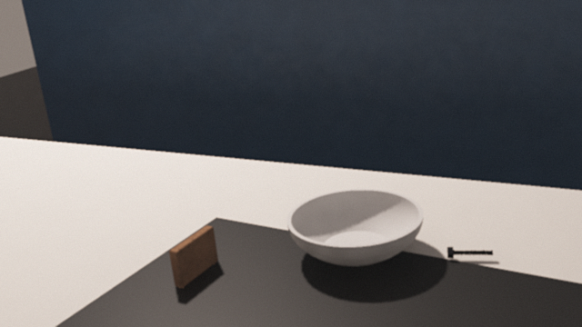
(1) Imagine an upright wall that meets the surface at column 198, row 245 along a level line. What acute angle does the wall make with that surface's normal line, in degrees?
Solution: 90°
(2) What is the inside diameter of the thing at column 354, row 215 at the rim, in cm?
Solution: 13.0 cm
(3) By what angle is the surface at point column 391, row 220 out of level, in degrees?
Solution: 42°
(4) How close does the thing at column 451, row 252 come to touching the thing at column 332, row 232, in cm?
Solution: 3.1 cm
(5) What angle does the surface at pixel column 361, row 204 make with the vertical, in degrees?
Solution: 33°
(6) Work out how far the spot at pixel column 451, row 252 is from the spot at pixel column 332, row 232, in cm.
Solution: 13.2 cm
